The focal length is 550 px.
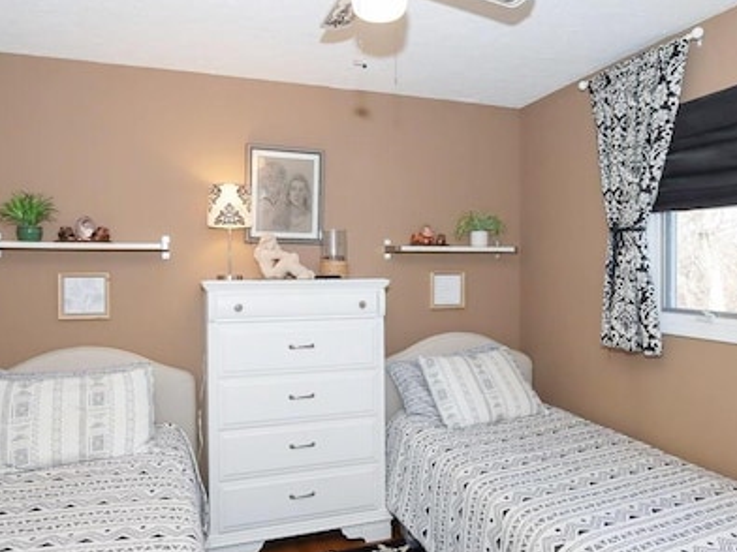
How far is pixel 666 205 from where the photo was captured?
2446 millimetres

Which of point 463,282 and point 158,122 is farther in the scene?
point 463,282

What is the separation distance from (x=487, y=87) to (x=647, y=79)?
0.94 meters

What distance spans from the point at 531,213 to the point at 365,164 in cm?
111

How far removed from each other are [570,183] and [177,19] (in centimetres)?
218

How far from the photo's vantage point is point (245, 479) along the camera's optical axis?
104 inches

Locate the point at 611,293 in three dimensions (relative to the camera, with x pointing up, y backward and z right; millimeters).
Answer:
(-89, -2709, 1226)

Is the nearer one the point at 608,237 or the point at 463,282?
the point at 608,237

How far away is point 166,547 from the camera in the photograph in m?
1.66

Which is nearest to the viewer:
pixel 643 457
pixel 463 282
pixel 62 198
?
pixel 643 457

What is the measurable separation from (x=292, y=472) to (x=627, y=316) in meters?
1.78

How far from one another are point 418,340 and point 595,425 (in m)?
1.10

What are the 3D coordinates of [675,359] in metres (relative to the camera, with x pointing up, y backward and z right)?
(-0.38, -2.48, 1.42)

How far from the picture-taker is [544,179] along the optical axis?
334cm

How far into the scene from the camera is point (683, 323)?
8.01 ft

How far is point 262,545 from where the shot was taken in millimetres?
2714

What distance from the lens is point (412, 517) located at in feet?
8.62

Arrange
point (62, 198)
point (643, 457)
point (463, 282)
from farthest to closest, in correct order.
point (463, 282) → point (62, 198) → point (643, 457)

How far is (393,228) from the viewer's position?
3.34 metres

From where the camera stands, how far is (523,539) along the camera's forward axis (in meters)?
1.82

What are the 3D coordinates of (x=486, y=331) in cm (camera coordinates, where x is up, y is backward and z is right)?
(-36, -352, 77)

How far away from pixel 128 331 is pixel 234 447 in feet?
2.75

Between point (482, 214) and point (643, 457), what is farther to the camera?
point (482, 214)
